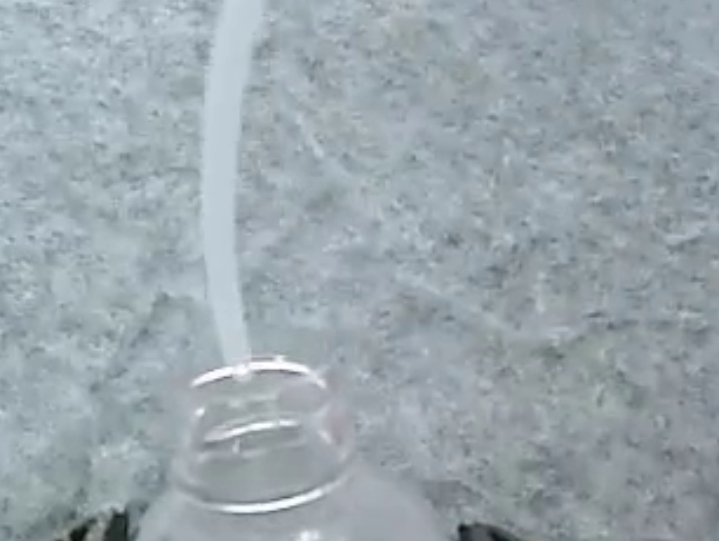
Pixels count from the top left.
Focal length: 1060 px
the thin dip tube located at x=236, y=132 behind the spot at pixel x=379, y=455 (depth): 5 cm
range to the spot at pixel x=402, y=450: 25 cm
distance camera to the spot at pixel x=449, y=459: 25 cm
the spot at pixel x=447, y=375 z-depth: 26 cm
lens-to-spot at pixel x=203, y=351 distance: 25 cm
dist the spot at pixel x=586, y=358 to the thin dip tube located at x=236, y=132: 11 cm
